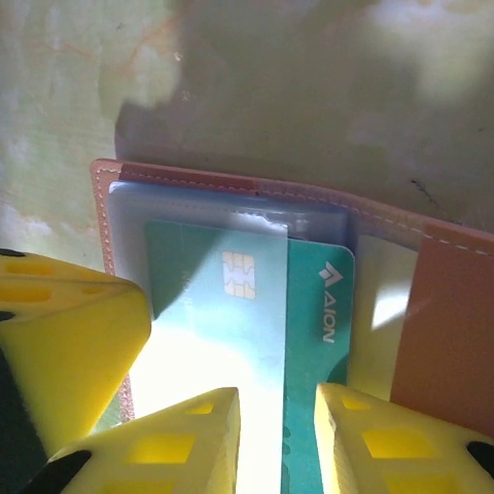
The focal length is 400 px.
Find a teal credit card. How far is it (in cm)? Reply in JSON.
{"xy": [322, 268], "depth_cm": 8.4}
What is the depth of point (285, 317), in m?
0.091
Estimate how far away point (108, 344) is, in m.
0.092
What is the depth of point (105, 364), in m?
0.091
